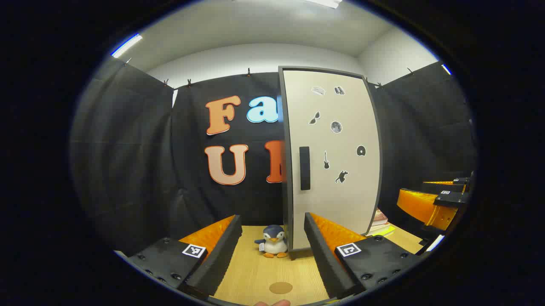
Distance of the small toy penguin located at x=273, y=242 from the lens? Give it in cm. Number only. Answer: 53.1
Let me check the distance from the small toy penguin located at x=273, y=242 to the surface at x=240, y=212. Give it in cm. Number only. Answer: 49.8
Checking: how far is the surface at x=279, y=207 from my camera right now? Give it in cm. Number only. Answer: 94.8
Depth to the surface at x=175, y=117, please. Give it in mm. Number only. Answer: 901
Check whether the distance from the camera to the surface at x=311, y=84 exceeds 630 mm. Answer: no
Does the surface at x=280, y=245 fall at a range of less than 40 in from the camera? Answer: yes
